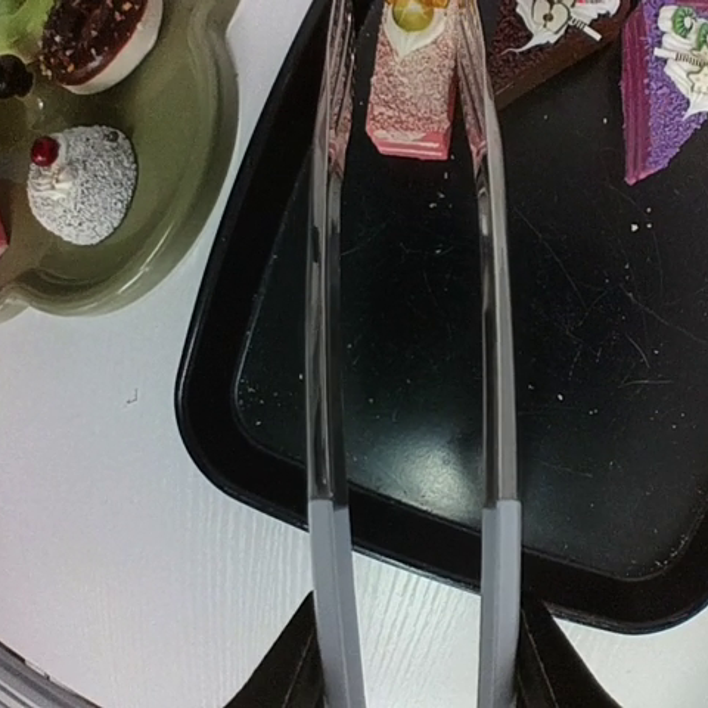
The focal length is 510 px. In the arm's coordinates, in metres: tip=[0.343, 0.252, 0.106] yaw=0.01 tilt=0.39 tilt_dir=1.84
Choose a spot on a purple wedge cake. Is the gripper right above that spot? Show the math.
Purple wedge cake: pixel (682, 59)
Where the gripper would land: (449, 461)
Error right in the image ≈ 0.085 m
Error up in the image ≈ 0.149 m
Image right, in the arm's axes = (cos(yaw), sin(yaw)) = (cos(0.01), sin(0.01)) = (1.000, 0.010)
Image up, in the arm's axes = (-sin(yaw), cos(yaw)) = (-0.010, 1.000)
Move = error right × image right + error up × image up = 0.085 × (1.000, 0.010) + 0.149 × (-0.010, 1.000) = (0.084, 0.150) m
Goal = tip + move = (0.343, 0.252) + (0.084, 0.150) = (0.427, 0.402) m
Distance to move = √(0.084² + 0.150²) = 0.172 m
Lined up (within 0.02 m)? 0.172 ≥ 0.02, so no
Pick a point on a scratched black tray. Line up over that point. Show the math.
Scratched black tray: pixel (682, 295)
Where the gripper would land: (449, 461)
Error right in the image ≈ 0.095 m
Error up in the image ≈ 0.067 m
Image right, in the arm's axes = (cos(yaw), sin(yaw)) = (cos(0.01), sin(0.01)) = (1.000, 0.010)
Image up, in the arm's axes = (-sin(yaw), cos(yaw)) = (-0.010, 1.000)
Move = error right × image right + error up × image up = 0.095 × (1.000, 0.010) + 0.067 × (-0.010, 1.000) = (0.094, 0.068) m
Goal = tip + move = (0.343, 0.252) + (0.094, 0.068) = (0.437, 0.320) m
Distance to move = √(0.094² + 0.068²) = 0.116 m
Lined up to begin with (within 0.02 m)? 0.116 ≥ 0.02, so no
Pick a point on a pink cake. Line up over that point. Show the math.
Pink cake: pixel (410, 111)
Where the gripper would land: (449, 461)
Error right in the image ≈ -0.009 m
Error up in the image ≈ 0.127 m
Image right, in the arm's axes = (cos(yaw), sin(yaw)) = (cos(0.01), sin(0.01)) = (1.000, 0.010)
Image up, in the arm's axes = (-sin(yaw), cos(yaw)) = (-0.010, 1.000)
Move = error right × image right + error up × image up = -0.009 × (1.000, 0.010) + 0.127 × (-0.010, 1.000) = (-0.010, 0.127) m
Goal = tip + move = (0.343, 0.252) + (-0.010, 0.127) = (0.333, 0.379) m
Distance to move = √((-0.010)² + 0.127²) = 0.127 m
Lined up to begin with (within 0.02 m)? 0.127 ≥ 0.02, so no
